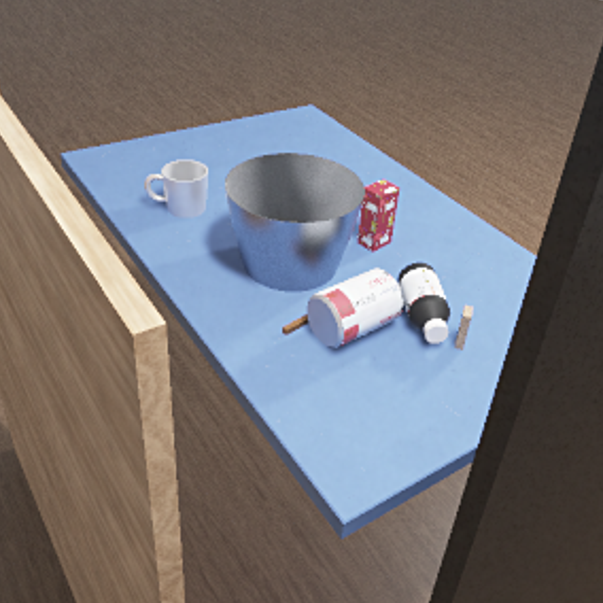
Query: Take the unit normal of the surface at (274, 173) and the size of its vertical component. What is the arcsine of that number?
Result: ~10 deg
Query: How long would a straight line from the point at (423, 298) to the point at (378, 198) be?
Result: ~190 mm
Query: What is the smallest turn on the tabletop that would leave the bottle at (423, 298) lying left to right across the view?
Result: ~85 deg
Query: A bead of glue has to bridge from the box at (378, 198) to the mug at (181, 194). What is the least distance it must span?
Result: ~252 mm
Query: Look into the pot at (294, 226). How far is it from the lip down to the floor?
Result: ~129 mm
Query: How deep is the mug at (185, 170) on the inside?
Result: ~62 mm
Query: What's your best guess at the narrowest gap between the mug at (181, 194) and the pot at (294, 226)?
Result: ~98 mm
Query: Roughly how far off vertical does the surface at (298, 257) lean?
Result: ~12 deg
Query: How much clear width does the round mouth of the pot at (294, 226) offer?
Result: ~193 mm
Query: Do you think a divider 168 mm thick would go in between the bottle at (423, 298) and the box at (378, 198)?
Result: No
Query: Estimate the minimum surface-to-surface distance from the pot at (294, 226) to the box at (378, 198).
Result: ~29 mm
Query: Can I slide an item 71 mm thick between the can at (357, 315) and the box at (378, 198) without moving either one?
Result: Yes
